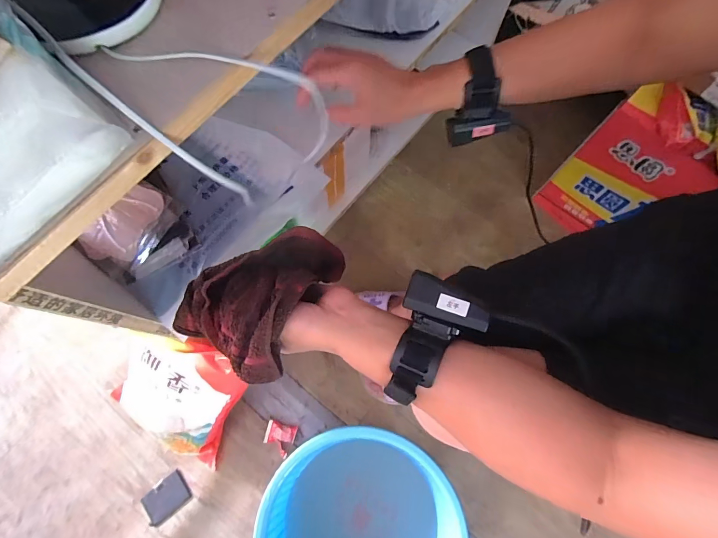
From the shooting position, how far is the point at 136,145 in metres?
0.26

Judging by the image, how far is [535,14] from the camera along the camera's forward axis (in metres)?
0.79

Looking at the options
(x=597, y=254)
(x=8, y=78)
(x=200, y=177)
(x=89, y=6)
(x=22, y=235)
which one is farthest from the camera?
(x=200, y=177)

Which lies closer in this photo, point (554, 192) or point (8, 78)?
point (8, 78)

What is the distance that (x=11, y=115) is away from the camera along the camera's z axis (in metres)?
0.19

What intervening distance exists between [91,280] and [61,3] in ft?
0.89

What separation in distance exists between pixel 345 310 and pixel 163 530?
0.76m

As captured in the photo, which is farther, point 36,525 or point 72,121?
point 36,525

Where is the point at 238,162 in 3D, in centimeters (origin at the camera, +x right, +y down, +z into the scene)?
(-16.1, -14.3, 49.0)

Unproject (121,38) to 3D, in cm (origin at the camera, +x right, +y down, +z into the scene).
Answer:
(-17.7, -17.2, 27.4)

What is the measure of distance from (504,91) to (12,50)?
38.9 centimetres

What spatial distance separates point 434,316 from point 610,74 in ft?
0.94

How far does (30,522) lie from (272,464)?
50.1 cm

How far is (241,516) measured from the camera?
75.7 cm

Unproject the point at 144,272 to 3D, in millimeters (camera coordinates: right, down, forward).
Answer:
(-259, 4, 444)

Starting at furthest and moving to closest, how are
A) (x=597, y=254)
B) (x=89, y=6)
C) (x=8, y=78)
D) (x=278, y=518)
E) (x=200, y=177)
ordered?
(x=278, y=518)
(x=200, y=177)
(x=597, y=254)
(x=89, y=6)
(x=8, y=78)

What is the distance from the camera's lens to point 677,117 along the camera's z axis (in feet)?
1.92

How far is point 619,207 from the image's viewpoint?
753 millimetres

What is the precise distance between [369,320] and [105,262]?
340 millimetres

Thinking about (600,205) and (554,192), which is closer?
(600,205)

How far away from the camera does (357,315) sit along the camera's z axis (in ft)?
1.00

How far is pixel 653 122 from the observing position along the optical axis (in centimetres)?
61.0

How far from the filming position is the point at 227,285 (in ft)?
1.11
